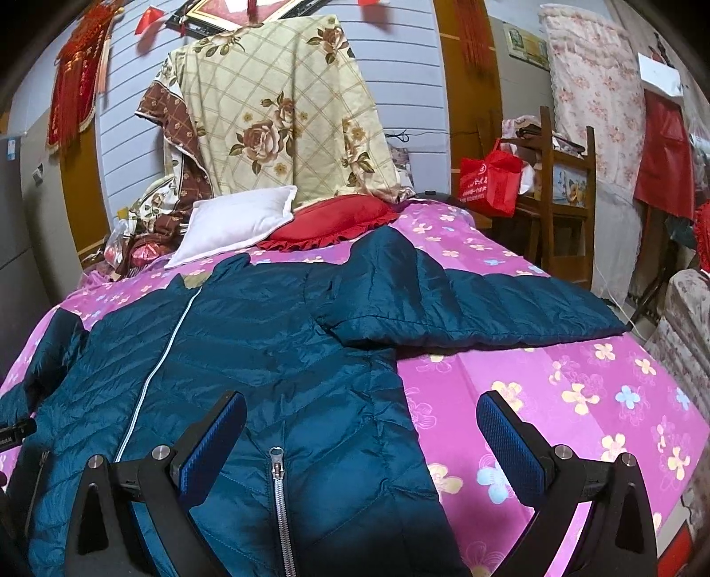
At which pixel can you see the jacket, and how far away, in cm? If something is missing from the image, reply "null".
<248, 354>, 29.0 centimeters
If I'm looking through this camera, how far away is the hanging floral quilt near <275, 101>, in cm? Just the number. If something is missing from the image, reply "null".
78.4
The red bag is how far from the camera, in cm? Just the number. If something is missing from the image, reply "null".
96.0
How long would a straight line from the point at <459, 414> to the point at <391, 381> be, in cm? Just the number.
7.2
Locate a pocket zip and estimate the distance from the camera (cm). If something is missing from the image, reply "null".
<275, 466>, 17.4 centimeters
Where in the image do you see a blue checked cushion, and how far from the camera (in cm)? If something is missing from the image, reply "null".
null
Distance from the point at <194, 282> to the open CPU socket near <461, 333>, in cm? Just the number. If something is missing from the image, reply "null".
null
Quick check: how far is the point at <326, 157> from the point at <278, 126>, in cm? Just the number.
24.2
